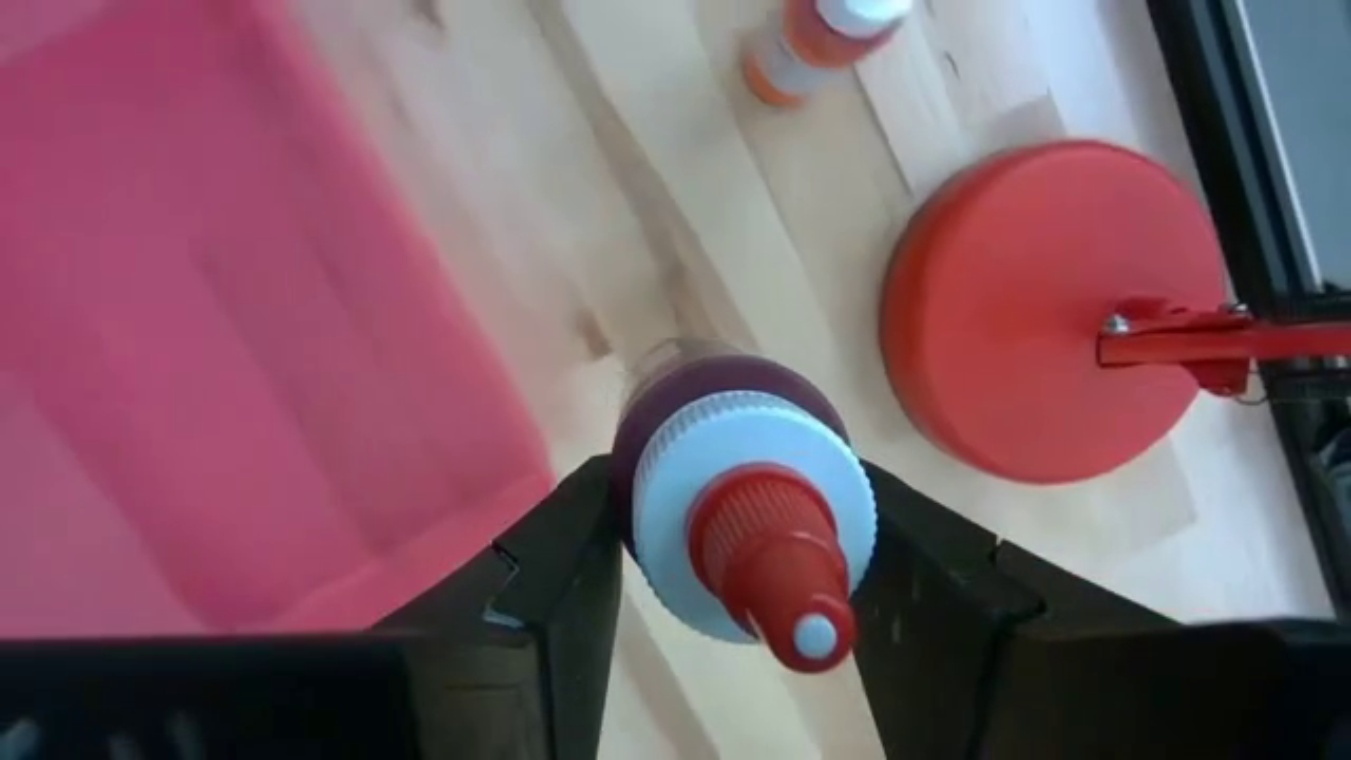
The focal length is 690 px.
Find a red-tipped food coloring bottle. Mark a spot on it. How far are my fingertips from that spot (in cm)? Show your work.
Where the fingertips would meet: at (739, 496), depth ≈ 10.9 cm
Red-tipped food coloring bottle: at (746, 516), depth ≈ 7.2 cm
Forward = object depth - fingertip depth = 7.2 - 10.9 = -3.7 cm
Right of the fingertips ≈ -0.3 cm
Down from the fingertips ≈ -0.4 cm
Straight-line distance = √(forward² + right² + down²) = √((-3.7)² + (-0.3)² + (-0.4)²) = 3.7 cm
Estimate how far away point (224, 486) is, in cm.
28.2
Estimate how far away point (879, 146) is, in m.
0.291
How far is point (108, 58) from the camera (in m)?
0.252
